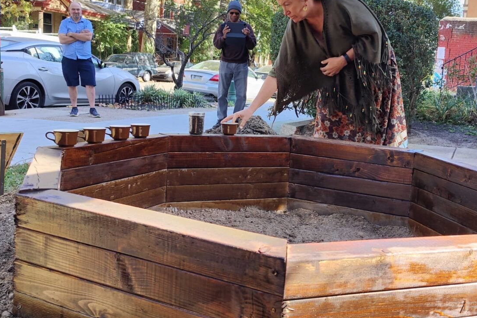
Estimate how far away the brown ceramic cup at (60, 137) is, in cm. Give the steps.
Edge pixels: (45, 137), (79, 137)
Physical size: about 16.1 cm
Apparent size = 79 - 45 = 34 px
Focal length: about 510 px
Depth = focal length * physical size / apparent size = 510 * 16.1 / 34 = 241.5 cm
